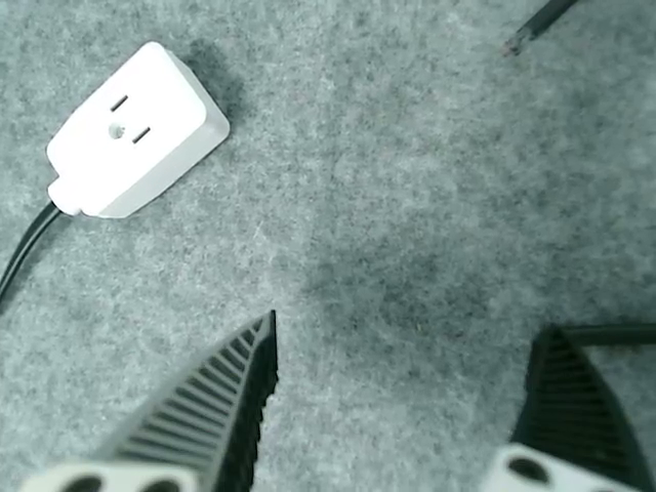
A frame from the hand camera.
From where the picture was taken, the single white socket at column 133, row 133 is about 11 cm away.
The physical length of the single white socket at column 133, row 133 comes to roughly 5 cm.
